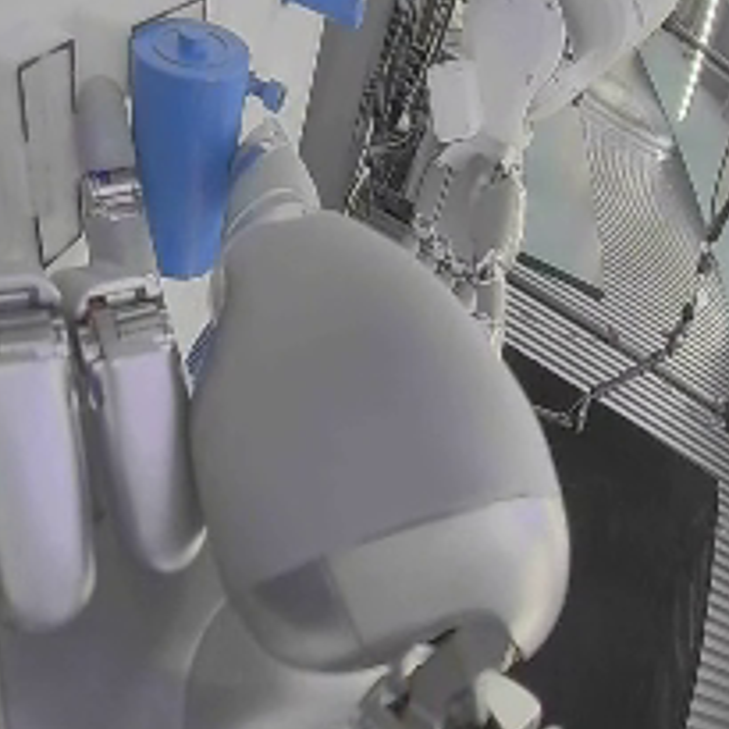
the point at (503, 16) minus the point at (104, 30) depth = 7.6 inches
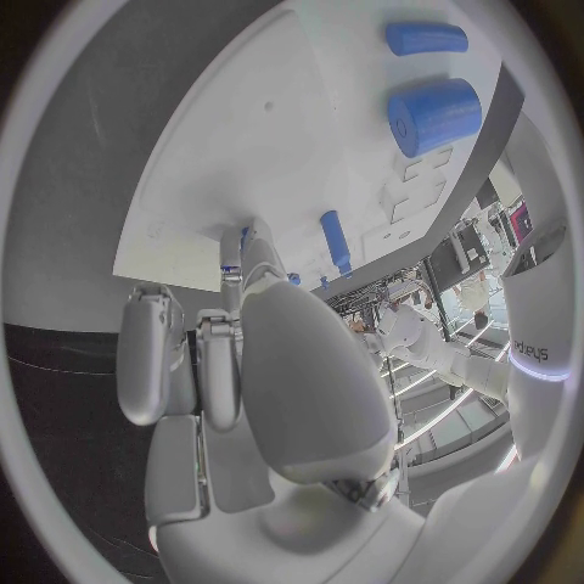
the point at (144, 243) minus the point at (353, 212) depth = -2.0 inches
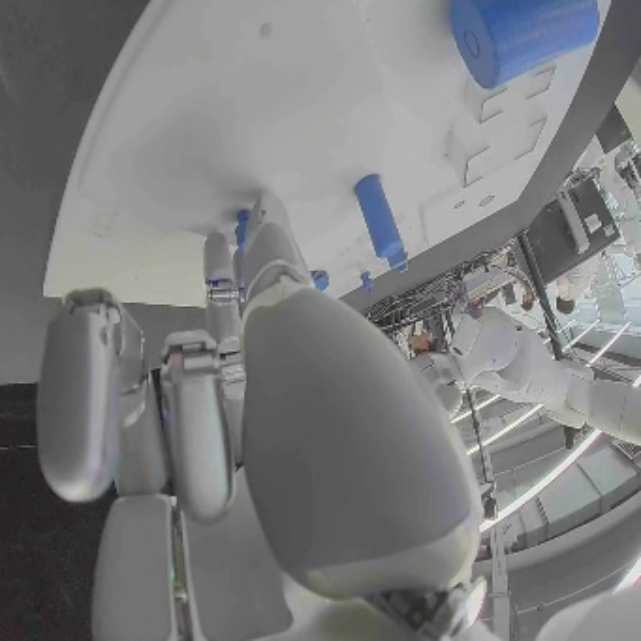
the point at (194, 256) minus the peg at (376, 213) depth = 1.0 inches
